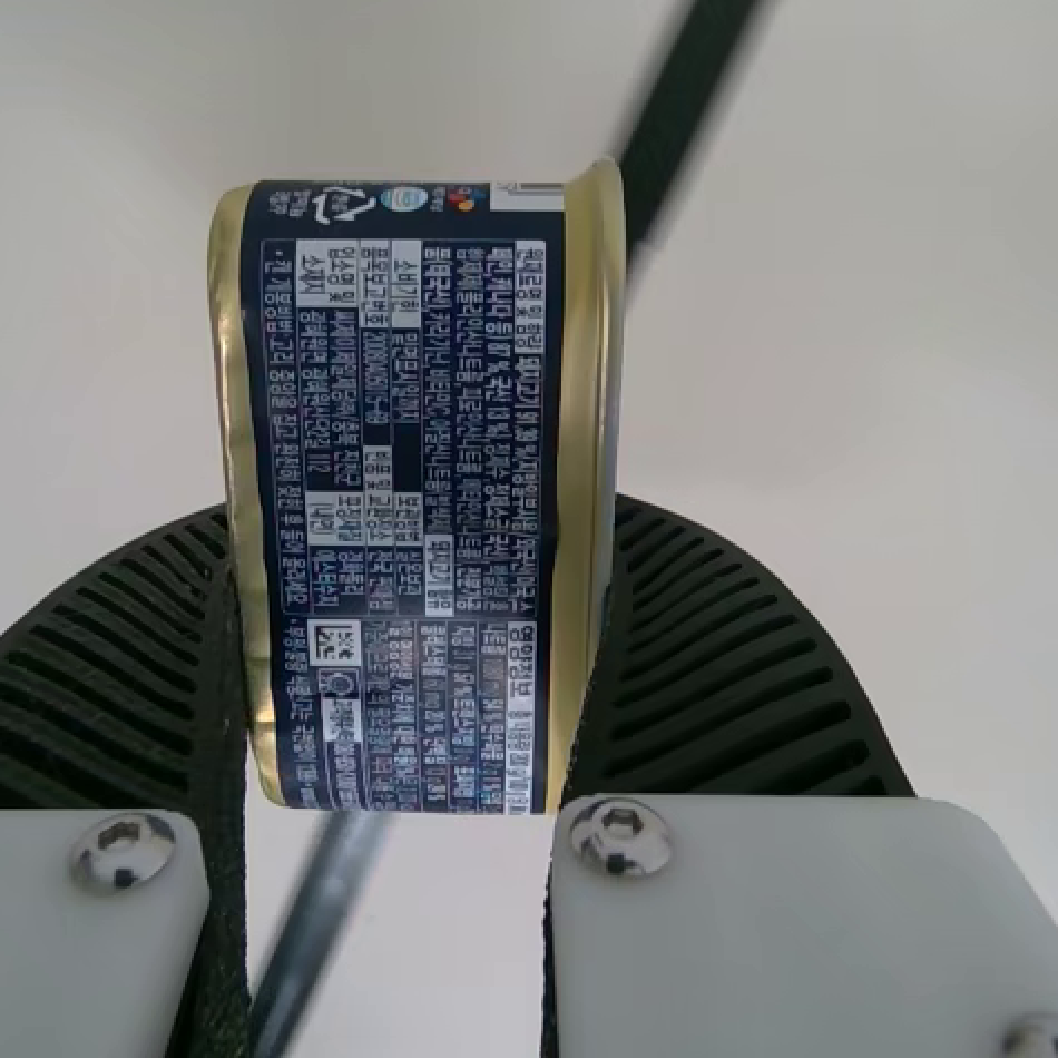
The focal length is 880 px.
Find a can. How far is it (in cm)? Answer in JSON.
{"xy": [417, 335], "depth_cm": 9.9}
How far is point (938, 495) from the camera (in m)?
0.25
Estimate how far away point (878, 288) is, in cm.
23.9
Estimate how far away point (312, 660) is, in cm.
10.9
